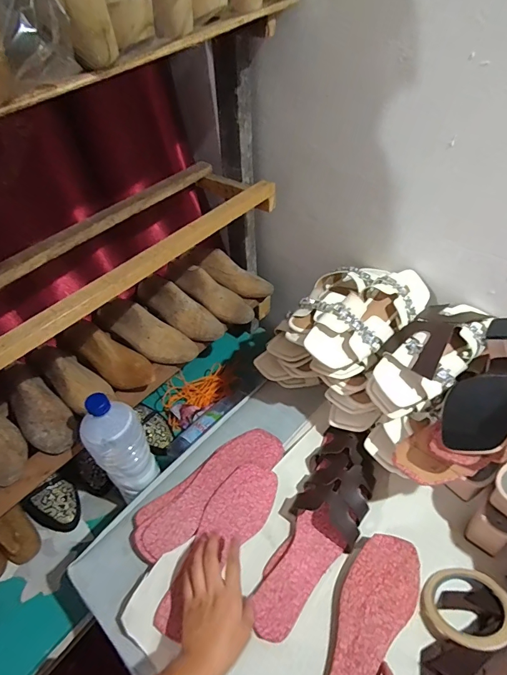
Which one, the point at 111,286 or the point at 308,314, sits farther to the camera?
the point at 308,314

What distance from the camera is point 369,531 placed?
569mm

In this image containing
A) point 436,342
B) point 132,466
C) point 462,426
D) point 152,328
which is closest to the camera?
point 462,426

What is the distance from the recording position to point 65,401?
66.5 cm

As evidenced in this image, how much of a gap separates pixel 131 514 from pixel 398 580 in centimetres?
39.7

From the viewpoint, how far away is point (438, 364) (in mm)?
530

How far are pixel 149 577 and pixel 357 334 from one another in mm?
446

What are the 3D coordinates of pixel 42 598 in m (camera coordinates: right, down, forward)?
(-0.361, 0.448, 0.657)

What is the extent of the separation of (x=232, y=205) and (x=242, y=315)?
0.237m

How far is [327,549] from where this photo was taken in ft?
1.778

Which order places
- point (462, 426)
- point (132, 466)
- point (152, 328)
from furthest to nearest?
point (152, 328) → point (132, 466) → point (462, 426)

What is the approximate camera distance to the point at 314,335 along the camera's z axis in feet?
1.923

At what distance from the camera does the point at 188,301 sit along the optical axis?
78.9 cm

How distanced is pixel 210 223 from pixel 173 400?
1.476 ft

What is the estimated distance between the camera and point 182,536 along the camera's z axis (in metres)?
0.552

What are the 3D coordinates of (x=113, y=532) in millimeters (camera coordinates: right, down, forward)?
(-214, 298, 585)

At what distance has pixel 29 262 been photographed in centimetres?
60.5

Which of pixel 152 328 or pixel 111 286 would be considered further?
pixel 152 328

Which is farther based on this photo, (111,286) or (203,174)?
(203,174)

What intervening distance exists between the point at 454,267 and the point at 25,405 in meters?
0.758

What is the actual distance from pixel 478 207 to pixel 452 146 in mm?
96

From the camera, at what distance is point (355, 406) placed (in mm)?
626

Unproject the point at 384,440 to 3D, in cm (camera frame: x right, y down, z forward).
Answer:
(20.7, 16.3, 60.3)
